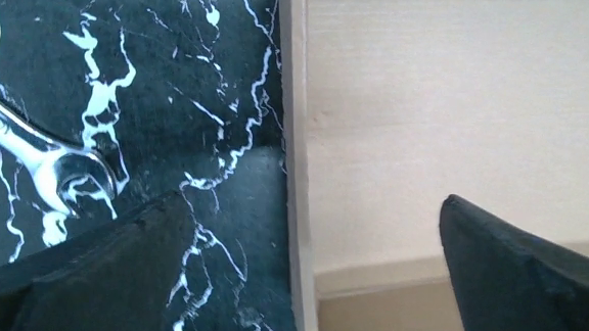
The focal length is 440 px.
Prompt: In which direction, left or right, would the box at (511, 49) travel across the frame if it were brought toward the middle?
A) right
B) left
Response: B

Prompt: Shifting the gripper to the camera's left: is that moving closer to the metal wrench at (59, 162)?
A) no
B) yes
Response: B

